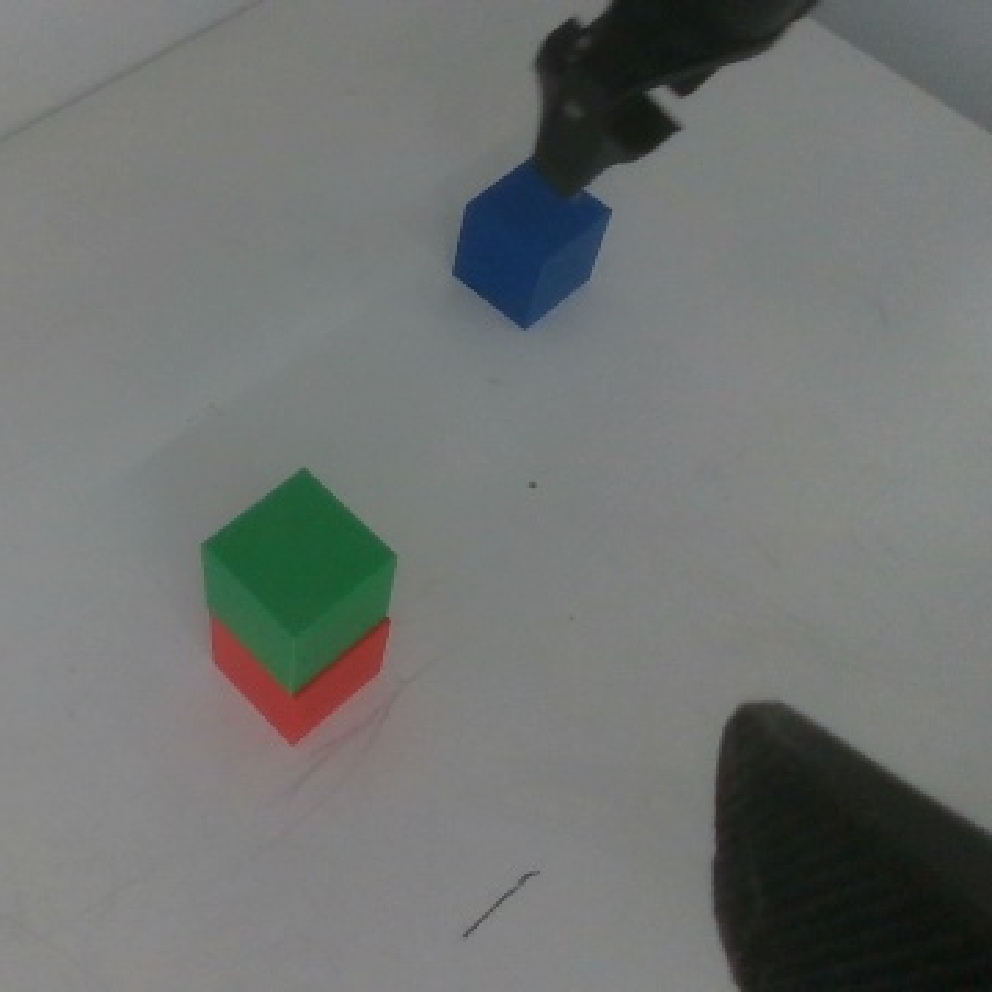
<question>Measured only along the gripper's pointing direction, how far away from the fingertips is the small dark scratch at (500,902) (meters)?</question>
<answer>About 0.289 m along the axis.</answer>
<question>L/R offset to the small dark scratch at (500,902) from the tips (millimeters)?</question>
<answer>Around 71 mm right.</answer>
